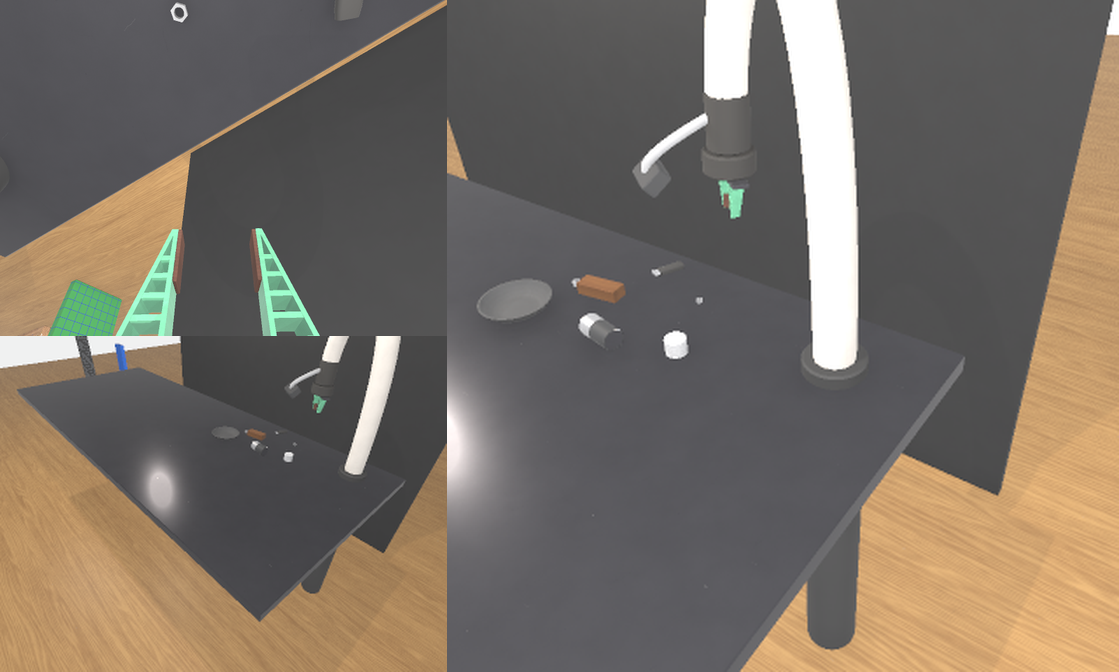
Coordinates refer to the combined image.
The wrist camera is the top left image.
camera range gap the point at 423,329 over the nut at 174,14 (inches) = 6.5
the point at 393,250 depth estimate (inches) = 15.9
estimated depth of the point at 46,227 (inches) = 12.2
the point at 147,217 depth (inches) = 50.8
depth to the point at 208,29 (inches) = 6.9
the point at 106,317 distance from viewpoint (inches) = 68.4
